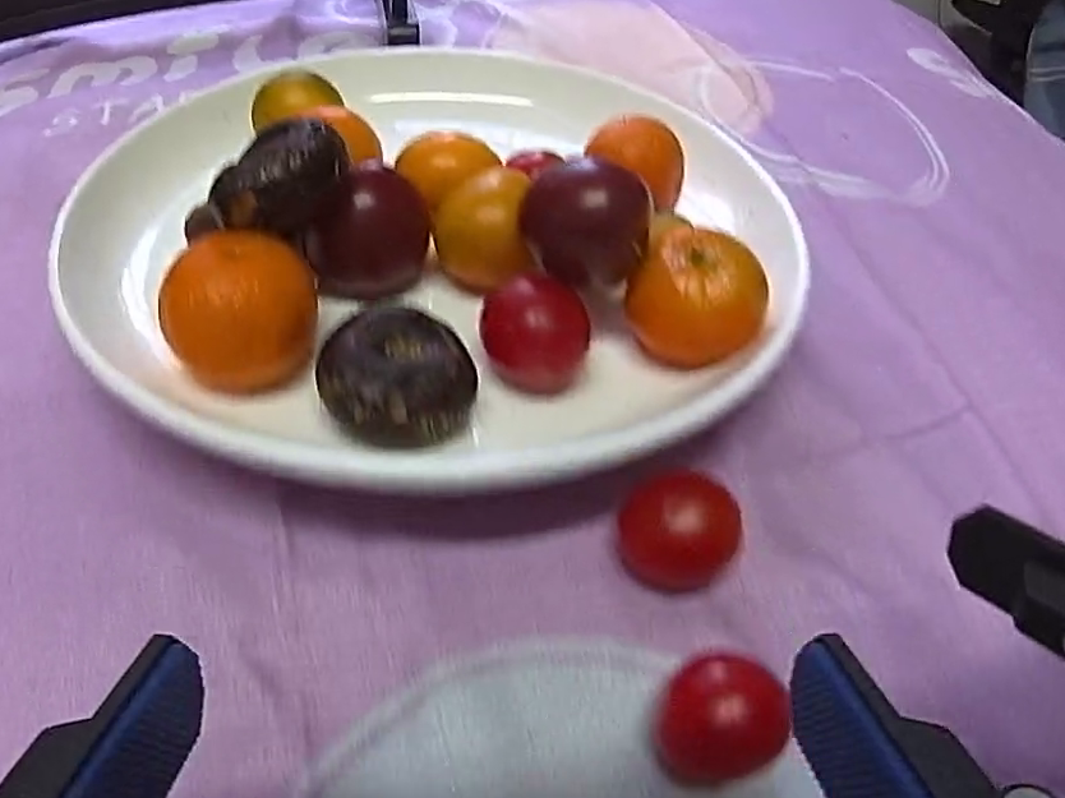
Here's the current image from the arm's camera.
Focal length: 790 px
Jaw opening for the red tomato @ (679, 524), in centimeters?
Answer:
3.1 cm
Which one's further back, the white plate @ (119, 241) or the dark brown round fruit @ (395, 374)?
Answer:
the white plate
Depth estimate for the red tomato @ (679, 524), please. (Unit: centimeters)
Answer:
18.5 cm
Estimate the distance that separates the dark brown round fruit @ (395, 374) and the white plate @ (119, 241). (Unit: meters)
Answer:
0.130 m
